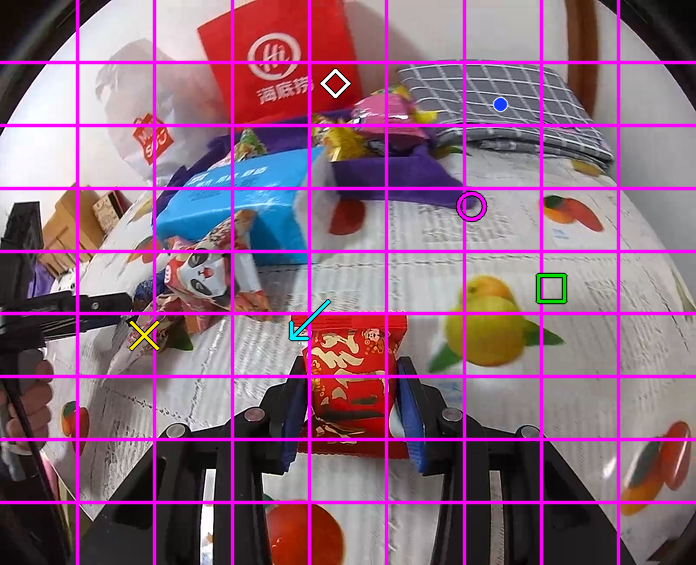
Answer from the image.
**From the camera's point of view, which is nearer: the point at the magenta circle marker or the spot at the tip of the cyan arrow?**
the spot at the tip of the cyan arrow

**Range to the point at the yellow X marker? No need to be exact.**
~14 centimeters

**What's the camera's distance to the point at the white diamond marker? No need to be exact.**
~31 centimeters

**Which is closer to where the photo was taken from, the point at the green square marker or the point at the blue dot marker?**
the point at the green square marker

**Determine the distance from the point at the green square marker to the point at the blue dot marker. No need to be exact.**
~33 centimeters

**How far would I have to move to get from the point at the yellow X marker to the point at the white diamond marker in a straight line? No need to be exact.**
~40 centimeters

